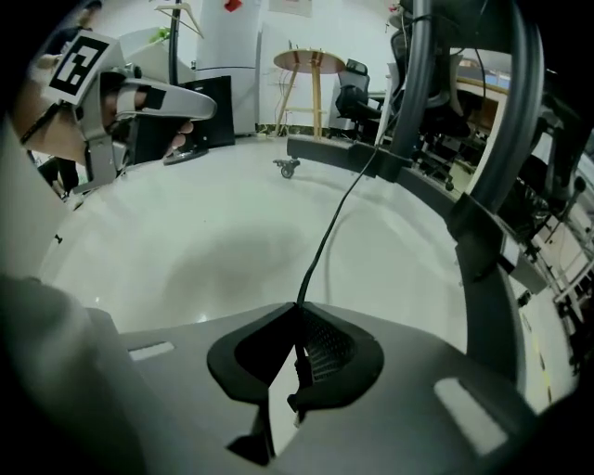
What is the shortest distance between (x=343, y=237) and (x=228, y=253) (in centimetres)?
19.1

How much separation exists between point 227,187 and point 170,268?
0.259 meters

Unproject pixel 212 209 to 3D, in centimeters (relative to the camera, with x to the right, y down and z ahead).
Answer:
(-19.0, -5.7, 27.4)

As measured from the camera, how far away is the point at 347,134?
6.125 ft

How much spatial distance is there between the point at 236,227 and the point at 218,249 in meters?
0.053

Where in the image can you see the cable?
(332, 224)

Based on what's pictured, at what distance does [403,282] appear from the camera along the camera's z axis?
18.0cm

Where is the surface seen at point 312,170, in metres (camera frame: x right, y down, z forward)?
(0.050, -0.243, 0.490)

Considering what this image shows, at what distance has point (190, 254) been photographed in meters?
0.186

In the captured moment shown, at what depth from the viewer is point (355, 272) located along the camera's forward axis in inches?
7.53

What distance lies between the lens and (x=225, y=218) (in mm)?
254

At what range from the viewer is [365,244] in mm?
232

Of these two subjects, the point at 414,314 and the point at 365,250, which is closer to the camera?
the point at 414,314

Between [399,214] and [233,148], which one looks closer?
[399,214]

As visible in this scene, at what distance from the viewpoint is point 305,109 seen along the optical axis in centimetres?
94.1

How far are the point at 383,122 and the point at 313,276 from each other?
1.491 m

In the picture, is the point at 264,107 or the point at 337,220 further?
the point at 264,107

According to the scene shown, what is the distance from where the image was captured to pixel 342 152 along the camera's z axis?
0.291m
